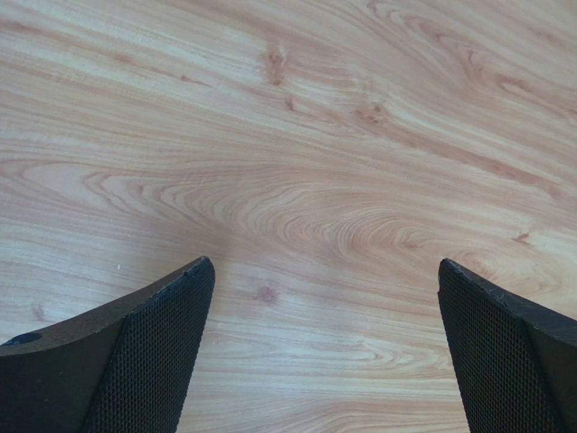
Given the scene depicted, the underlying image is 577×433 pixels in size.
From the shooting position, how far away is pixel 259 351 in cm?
26.7

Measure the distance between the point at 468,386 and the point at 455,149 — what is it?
0.913 feet

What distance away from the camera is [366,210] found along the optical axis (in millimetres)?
308

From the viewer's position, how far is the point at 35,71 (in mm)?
244

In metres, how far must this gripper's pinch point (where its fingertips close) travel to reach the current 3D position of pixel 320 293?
0.143

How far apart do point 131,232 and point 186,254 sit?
1.39 inches

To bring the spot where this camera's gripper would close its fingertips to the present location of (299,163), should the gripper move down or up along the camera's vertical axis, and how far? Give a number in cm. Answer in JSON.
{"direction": "up", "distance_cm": 6.0}

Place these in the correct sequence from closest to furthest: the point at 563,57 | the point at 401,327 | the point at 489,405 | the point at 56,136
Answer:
the point at 489,405 → the point at 56,136 → the point at 401,327 → the point at 563,57

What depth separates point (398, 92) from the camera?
332 mm

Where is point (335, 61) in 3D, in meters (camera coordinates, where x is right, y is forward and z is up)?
(0.038, 0.315, 0.126)

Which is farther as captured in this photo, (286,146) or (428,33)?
(428,33)

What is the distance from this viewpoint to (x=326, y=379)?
280 mm

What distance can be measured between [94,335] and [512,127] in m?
0.413

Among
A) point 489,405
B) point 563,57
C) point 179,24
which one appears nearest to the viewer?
point 489,405

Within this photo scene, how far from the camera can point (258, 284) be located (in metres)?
0.273

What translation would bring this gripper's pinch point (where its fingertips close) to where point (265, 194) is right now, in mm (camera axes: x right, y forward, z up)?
(-30, 134, 36)

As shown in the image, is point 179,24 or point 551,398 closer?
point 551,398

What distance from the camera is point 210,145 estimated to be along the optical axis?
0.897 ft

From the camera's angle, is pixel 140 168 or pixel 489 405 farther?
pixel 140 168

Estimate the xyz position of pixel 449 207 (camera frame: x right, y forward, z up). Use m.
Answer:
(0.145, 0.337, 0.008)

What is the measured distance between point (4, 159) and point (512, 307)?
26.3cm

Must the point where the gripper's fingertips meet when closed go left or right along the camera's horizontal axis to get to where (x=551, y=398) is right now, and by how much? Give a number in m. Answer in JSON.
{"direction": "right", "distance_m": 0.037}

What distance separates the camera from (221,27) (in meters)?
0.286

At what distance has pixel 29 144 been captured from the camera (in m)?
0.239

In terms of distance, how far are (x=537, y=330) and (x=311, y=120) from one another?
0.806ft

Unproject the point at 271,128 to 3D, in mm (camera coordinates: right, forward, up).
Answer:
(-12, 290, 65)

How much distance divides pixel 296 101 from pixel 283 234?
10.3 cm
